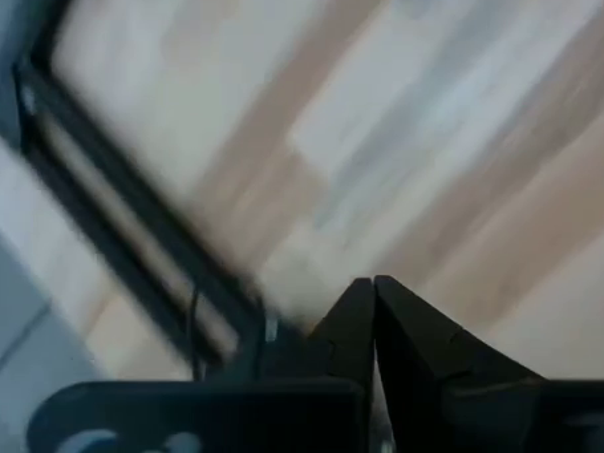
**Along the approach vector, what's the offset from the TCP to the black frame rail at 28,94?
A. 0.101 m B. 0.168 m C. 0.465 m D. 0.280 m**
D

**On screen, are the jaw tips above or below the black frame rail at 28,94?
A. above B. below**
B

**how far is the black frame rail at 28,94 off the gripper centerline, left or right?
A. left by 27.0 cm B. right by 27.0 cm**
A

